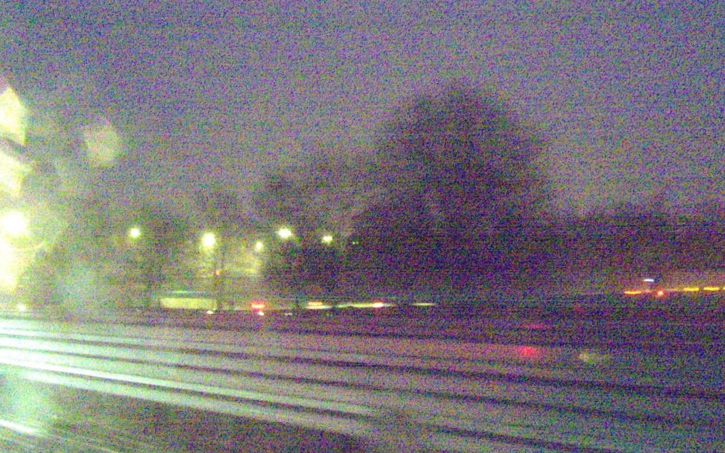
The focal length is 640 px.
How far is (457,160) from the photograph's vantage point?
36.8 m

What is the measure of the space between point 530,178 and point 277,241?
13718 millimetres

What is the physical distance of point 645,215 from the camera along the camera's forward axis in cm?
6500

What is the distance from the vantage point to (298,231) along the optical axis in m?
39.5

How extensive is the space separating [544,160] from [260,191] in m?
16.4

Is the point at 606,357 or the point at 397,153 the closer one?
the point at 606,357

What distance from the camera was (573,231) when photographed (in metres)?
34.4

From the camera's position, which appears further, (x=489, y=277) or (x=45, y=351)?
(x=489, y=277)

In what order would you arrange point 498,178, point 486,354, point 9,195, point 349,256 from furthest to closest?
1. point 9,195
2. point 349,256
3. point 498,178
4. point 486,354

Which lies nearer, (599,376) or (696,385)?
(696,385)

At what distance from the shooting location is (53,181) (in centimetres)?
4850

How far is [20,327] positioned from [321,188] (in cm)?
3309

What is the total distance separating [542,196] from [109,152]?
22180 millimetres

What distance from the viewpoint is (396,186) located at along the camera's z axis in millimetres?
33018

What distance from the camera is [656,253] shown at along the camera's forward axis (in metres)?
65.9

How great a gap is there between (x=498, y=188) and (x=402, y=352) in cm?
2936

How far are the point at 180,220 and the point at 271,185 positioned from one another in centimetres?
1697

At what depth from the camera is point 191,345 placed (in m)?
4.78

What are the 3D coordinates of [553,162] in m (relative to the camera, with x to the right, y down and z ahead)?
(9.29, -3.02, 32.91)

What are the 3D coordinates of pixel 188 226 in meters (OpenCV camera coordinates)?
(-14.69, -0.03, 52.52)

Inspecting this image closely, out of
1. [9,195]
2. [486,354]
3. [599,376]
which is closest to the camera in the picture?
[599,376]

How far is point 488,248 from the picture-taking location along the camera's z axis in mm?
37783

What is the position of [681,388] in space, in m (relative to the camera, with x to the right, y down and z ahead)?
(1.44, 0.72, 3.01)
